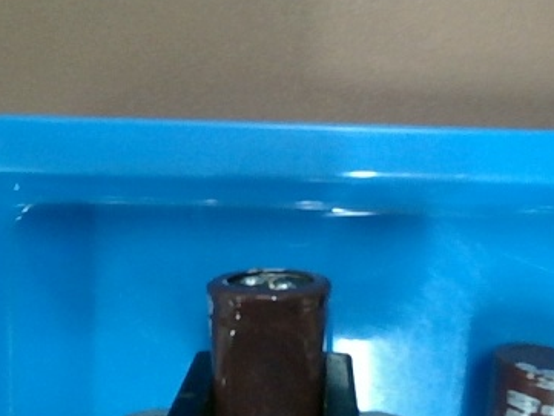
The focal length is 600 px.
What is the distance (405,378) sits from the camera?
0.181m

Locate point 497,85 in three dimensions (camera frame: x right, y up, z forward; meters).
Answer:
(0.067, 0.037, 0.174)

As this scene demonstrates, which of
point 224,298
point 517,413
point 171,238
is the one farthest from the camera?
point 171,238

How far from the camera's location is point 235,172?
0.143 metres

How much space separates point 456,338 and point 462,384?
0.048 ft

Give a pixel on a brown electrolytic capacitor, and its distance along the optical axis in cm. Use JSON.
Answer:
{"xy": [269, 402], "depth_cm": 13.5}

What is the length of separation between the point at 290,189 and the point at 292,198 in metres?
0.010

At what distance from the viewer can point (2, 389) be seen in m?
0.179

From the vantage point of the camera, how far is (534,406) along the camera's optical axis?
15.3 cm

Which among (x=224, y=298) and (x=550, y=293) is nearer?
(x=224, y=298)

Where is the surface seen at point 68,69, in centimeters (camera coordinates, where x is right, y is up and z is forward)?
(-6.0, 4.0, 17.4)

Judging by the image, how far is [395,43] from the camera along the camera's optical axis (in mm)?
173

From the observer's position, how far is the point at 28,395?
18.1cm

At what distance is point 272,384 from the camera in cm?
13.4

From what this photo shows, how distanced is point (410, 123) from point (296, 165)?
5.0 cm

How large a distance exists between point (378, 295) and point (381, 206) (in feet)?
0.090

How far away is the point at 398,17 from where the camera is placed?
17.2 centimetres

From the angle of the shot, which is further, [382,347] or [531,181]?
[382,347]
